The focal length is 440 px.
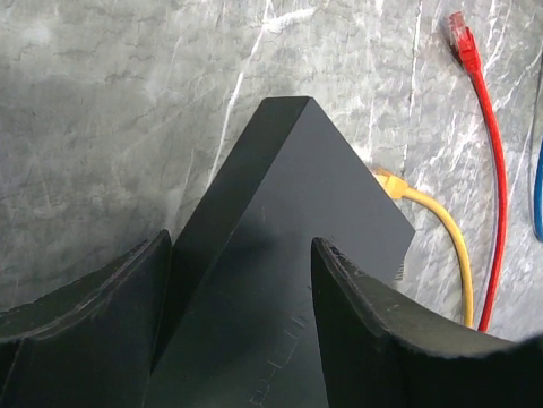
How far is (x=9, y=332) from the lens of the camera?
0.069 m

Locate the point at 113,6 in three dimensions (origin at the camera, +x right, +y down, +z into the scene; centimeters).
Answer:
(-4.7, -5.9, 12.8)

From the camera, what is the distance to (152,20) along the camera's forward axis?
0.137 meters

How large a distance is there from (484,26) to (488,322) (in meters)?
0.237

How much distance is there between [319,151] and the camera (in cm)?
16.2

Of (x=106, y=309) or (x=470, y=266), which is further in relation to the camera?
(x=470, y=266)

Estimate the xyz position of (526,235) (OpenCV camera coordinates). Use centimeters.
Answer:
(23.3, 2.8, 41.2)

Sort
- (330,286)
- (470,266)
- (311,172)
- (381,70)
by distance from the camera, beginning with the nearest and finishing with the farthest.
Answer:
1. (330,286)
2. (311,172)
3. (381,70)
4. (470,266)

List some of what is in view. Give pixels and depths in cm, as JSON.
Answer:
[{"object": "loose red plug", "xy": [459, 32], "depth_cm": 25.5}]

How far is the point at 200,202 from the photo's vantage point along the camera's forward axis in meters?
0.159

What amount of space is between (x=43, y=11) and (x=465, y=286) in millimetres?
318

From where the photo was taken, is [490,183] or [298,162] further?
[490,183]

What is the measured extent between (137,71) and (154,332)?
0.081m

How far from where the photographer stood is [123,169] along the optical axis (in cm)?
13.8

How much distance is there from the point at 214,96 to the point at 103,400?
10.4 cm

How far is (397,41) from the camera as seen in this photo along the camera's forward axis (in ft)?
0.748

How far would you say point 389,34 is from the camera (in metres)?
0.222

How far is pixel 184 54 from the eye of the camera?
5.77 inches
